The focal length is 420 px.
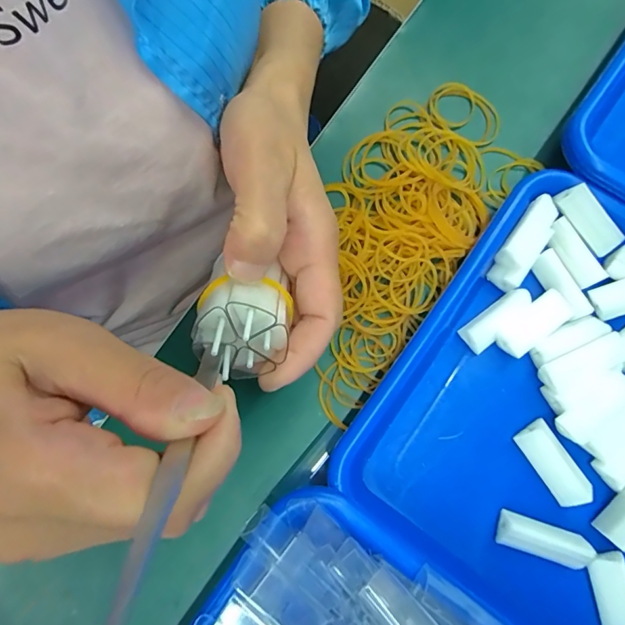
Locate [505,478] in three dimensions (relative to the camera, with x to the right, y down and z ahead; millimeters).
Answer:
(112, 96, 245)

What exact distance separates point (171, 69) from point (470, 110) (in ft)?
0.72

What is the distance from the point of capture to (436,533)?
0.24m

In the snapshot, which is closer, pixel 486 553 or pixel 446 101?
pixel 486 553

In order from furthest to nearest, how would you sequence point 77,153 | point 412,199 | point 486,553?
point 412,199 > point 486,553 > point 77,153

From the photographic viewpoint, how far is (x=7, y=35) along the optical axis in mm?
141

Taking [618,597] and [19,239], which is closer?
[19,239]

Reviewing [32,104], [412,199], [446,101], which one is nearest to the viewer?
[32,104]

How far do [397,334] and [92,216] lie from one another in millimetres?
179

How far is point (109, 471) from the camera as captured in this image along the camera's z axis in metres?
0.10

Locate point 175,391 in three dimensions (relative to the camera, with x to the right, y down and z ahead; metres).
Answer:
(-0.039, 0.023, 0.122)

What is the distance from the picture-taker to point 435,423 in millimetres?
253

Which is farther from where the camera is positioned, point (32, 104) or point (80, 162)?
point (80, 162)

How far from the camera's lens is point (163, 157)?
20.2cm

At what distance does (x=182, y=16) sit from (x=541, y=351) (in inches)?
9.81

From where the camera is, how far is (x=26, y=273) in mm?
196

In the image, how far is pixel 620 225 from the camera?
26.0 cm

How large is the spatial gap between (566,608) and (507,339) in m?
0.15

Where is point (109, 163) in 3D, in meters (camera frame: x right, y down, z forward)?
(-0.091, -0.067, 0.189)

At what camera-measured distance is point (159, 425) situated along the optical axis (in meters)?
0.12

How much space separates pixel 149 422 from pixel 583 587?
0.832 ft

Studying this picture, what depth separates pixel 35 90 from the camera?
0.16 metres

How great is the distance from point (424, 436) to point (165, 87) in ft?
0.74
